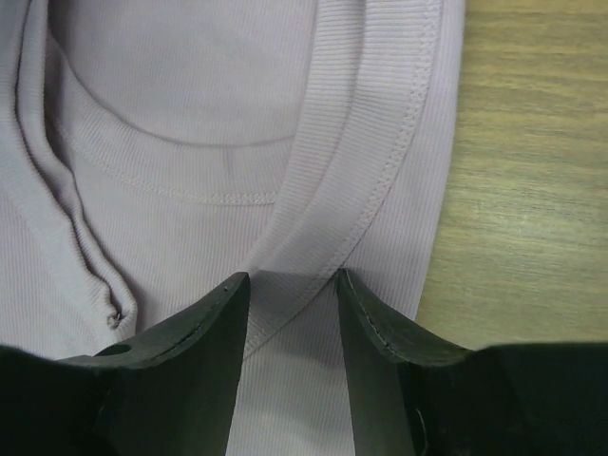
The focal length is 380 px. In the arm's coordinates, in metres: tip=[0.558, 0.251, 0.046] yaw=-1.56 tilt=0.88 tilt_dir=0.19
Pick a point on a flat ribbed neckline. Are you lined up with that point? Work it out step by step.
Flat ribbed neckline: at (190, 171)
Spot straight below the gripper: (292, 279)
Error right in the picture ≈ -0.045 m
Error up in the picture ≈ 0.044 m
Picture right, in the arm's axes = (cos(yaw), sin(yaw)) = (cos(-1.56), sin(-1.56)) = (0.011, -1.000)
Picture up, in the arm's axes = (-sin(yaw), cos(yaw)) = (1.000, 0.011)
Move = error right × picture right + error up × picture up = -0.045 × (0.011, -1.000) + 0.044 × (1.000, 0.011) = (0.044, 0.045) m
Goal = tip + move = (0.558, 0.251) + (0.044, 0.045) = (0.602, 0.296) m
Length of the move = √(0.044² + 0.045²) = 0.063 m
Lined up (within 0.02 m)? 0.063 ≥ 0.02, so no
